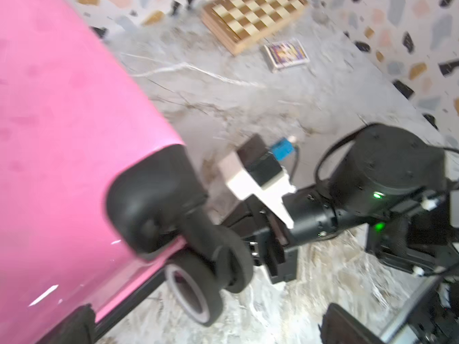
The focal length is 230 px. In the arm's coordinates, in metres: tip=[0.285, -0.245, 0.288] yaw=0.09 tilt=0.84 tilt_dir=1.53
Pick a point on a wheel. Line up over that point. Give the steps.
Wheel: at (191, 282)
Where the gripper would land: (183, 287)
Gap right in the picture ≈ -0.004 m
Gap up in the picture ≈ 0.010 m
Picture right, in the arm's axes = (cos(yaw), sin(yaw)) = (cos(0.09), sin(0.09)) = (0.996, 0.090)
Picture up, in the arm's axes = (-sin(yaw), cos(yaw)) = (-0.090, 0.996)
Move = gap right · picture right + gap up · picture up = -0.004 · (0.996, 0.090) + 0.010 · (-0.090, 0.996) = (-0.005, 0.010) m
Goal = tip + move = (0.285, -0.245) + (-0.005, 0.010) = (0.280, -0.235) m
Distance to move = √((-0.005)² + 0.010²) = 0.011 m
Lined up before moving (within 0.02 m)? 0.011 < 0.02, so yes
